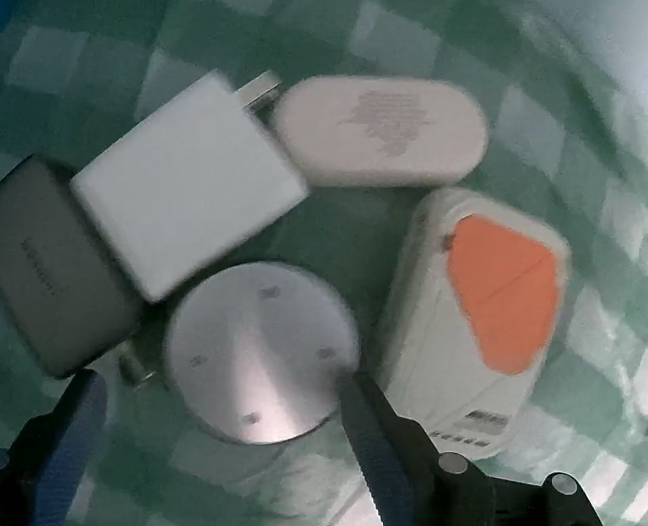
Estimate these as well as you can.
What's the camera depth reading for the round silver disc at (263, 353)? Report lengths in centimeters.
Around 10.6 centimeters.
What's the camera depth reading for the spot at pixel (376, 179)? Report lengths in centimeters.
Around 13.1 centimeters.
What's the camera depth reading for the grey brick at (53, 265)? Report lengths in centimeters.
Around 10.6 centimeters.
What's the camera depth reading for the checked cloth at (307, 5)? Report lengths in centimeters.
Around 14.6 centimeters.
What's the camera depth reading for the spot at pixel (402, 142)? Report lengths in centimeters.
Around 12.6 centimeters.
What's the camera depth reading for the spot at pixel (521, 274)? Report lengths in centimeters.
Around 13.3 centimeters.
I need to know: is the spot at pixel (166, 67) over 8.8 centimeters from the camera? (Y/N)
Y.
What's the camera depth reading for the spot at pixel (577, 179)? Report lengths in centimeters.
Around 16.5 centimeters.
